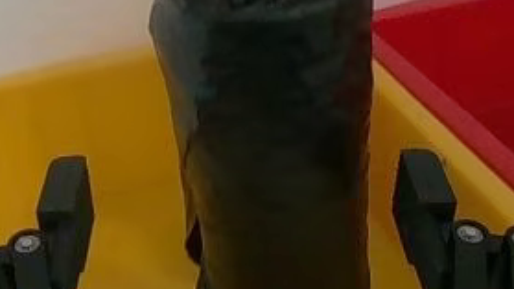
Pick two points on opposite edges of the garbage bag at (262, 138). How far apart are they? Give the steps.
Real size ≈ 4.4 cm
Edges: (177, 138), (365, 138)
Apparent size = 365 − 177 = 188 px
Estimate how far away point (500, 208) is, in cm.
22.9
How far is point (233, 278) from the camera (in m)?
0.186
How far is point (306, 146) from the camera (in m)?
0.159
